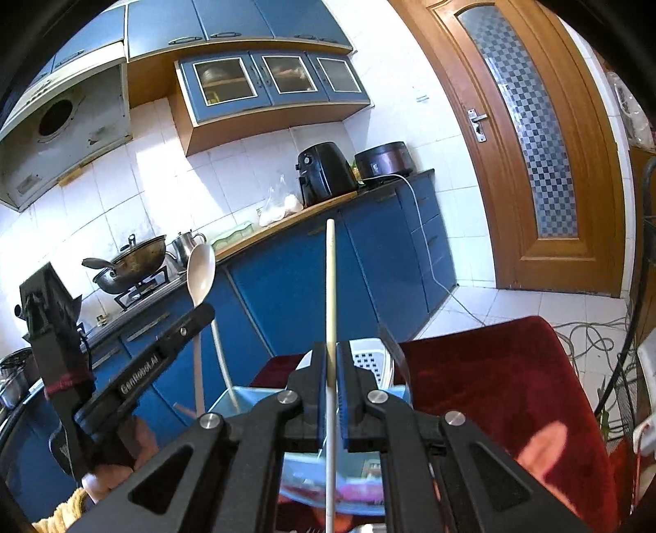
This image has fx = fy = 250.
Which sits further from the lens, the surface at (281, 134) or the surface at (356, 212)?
The surface at (281, 134)
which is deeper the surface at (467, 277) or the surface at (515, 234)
The surface at (467, 277)
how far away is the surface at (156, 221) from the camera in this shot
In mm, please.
Roughly 929 millimetres
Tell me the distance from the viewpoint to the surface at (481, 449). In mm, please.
Roughly 51 millimetres
